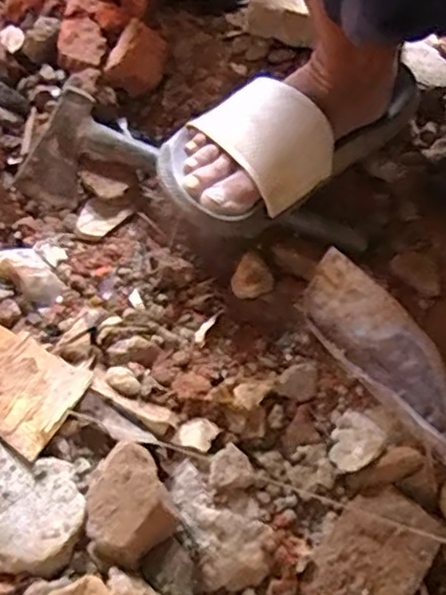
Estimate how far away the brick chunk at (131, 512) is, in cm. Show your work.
Opposite edges: (131, 441), (131, 568)
Physical size ≈ 7.9 cm
Size in the image = 568 − 441 = 127 px
Focal length ≈ 630 px
Distance from the camera = focal length × physical size ÷ size in the image = 630 × 7.9 ÷ 127 = 39.2 cm
